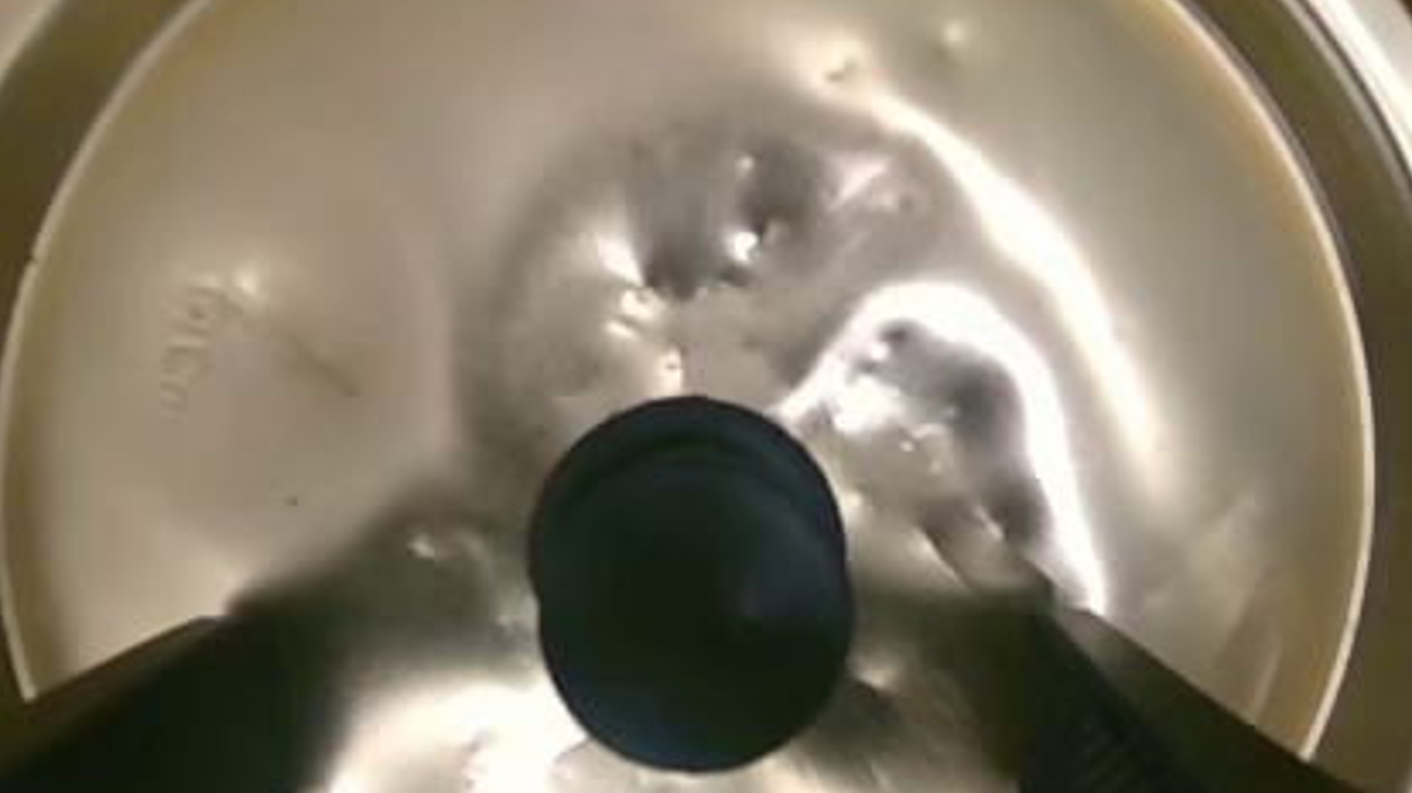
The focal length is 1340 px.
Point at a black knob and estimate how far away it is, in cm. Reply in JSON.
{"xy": [692, 586], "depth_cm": 9.6}
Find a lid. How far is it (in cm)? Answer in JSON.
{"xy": [1106, 206], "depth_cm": 12.3}
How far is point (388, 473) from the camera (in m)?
0.120
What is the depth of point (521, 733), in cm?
12.1
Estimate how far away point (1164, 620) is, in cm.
12.7
